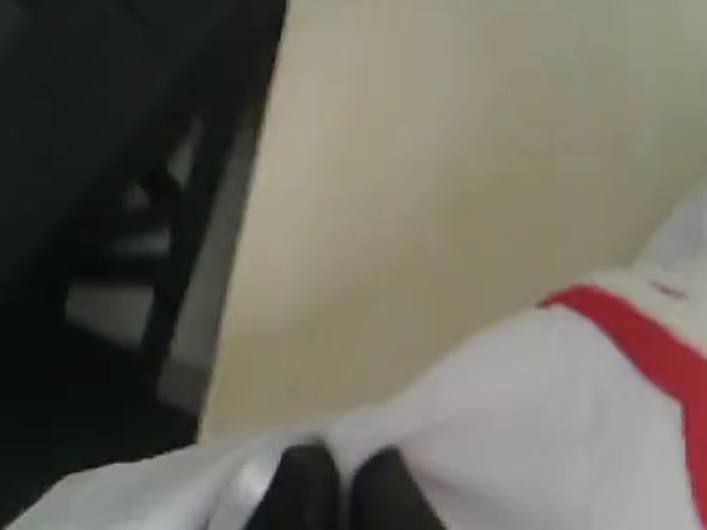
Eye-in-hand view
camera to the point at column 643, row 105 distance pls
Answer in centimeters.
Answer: around 31.3 cm
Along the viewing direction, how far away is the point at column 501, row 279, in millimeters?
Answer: around 289 mm
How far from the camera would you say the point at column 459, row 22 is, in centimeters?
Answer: around 35.9 cm
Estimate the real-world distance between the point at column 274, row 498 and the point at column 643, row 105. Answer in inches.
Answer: around 10.0 in
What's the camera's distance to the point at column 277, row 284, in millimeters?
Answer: around 313 mm
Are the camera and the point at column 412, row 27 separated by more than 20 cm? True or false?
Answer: true
